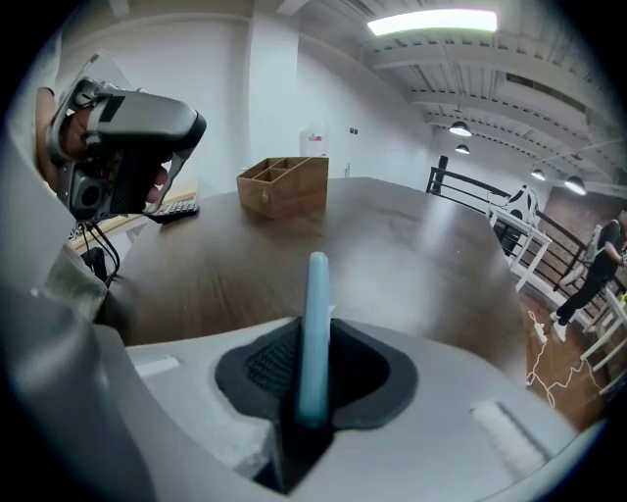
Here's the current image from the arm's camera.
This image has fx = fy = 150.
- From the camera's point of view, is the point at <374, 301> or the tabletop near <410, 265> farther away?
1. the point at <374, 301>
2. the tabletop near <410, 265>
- 2
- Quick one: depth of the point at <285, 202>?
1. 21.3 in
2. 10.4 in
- 2
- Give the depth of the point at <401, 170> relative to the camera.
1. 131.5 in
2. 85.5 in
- 1
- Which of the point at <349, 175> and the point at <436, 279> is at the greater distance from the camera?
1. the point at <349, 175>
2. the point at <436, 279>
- 1
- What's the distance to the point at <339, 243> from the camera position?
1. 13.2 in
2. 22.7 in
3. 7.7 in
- 3
